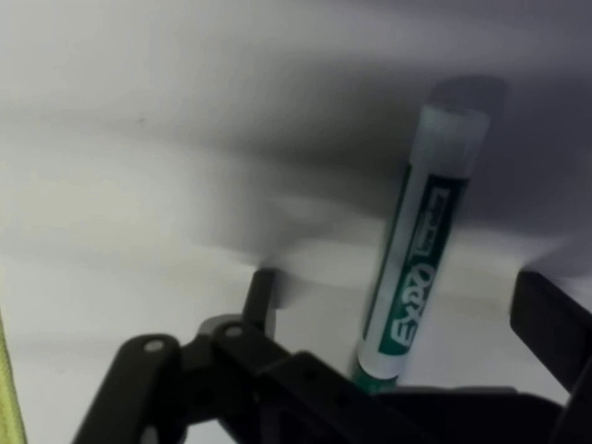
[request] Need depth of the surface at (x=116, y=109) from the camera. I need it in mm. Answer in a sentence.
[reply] In camera coordinates, the surface at (x=116, y=109) has a depth of 137 millimetres.
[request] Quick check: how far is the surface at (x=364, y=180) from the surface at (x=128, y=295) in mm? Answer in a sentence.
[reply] From the surface at (x=364, y=180) to the surface at (x=128, y=295) it is 94 millimetres.
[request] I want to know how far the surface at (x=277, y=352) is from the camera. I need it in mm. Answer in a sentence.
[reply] The depth of the surface at (x=277, y=352) is 107 millimetres.
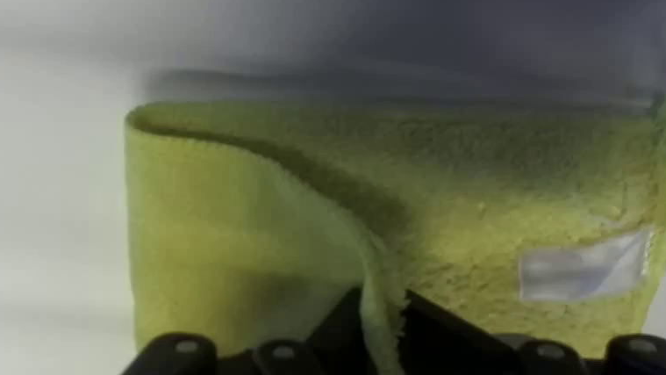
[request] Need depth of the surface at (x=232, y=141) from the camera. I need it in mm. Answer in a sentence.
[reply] In camera coordinates, the surface at (x=232, y=141) has a depth of 171 millimetres.
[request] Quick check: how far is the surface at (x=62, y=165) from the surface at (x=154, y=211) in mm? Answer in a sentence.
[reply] From the surface at (x=62, y=165) to the surface at (x=154, y=211) it is 35 millimetres.
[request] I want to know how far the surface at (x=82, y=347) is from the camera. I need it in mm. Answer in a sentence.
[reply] The depth of the surface at (x=82, y=347) is 204 millimetres.
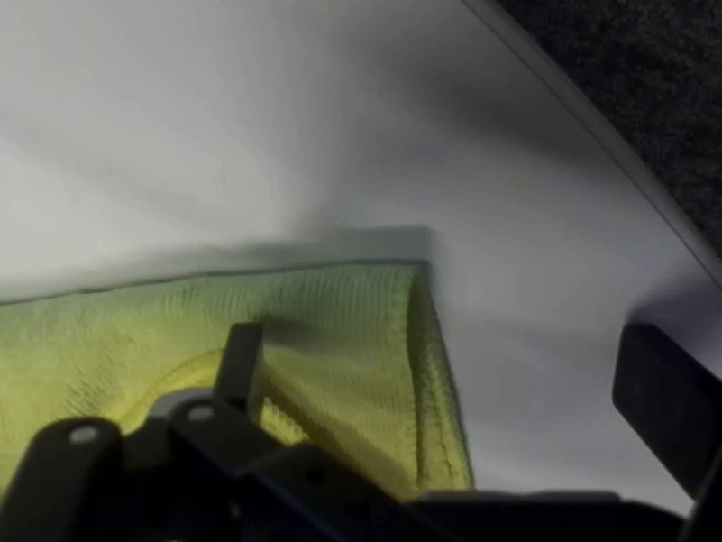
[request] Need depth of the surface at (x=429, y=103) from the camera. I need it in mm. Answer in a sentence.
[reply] In camera coordinates, the surface at (x=429, y=103) has a depth of 143 millimetres.
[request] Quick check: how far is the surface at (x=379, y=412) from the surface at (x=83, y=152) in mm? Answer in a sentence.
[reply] From the surface at (x=379, y=412) to the surface at (x=83, y=152) it is 102 millimetres.
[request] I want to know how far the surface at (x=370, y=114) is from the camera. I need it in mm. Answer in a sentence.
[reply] The depth of the surface at (x=370, y=114) is 147 millimetres.
